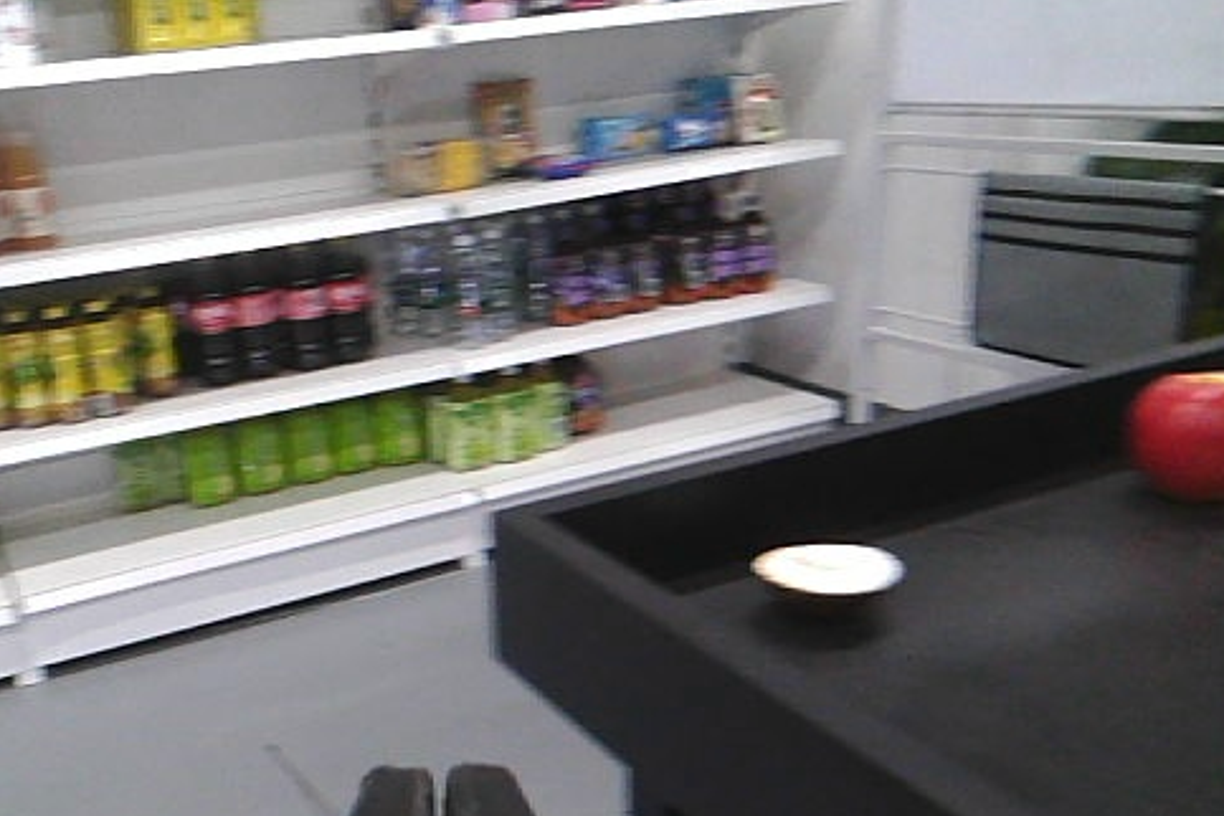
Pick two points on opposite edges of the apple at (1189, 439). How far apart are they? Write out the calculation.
Physical span ≈ 8.5 cm
Endpoints: (1189, 373), (1189, 500)
Span in pixels = 500 - 373 = 127 px
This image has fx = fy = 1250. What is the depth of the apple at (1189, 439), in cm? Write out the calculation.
Depth = focal length · physical span / span in pixels = 1250 · 8.5 / 127 = 83.7 cm
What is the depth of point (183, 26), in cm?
221.6
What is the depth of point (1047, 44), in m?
2.112
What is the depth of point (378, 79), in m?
2.637
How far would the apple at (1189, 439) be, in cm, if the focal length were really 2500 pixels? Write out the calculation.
Depth = focal length · physical span / span in pixels = 2500 · 8.5 / 127 = 167.3 cm
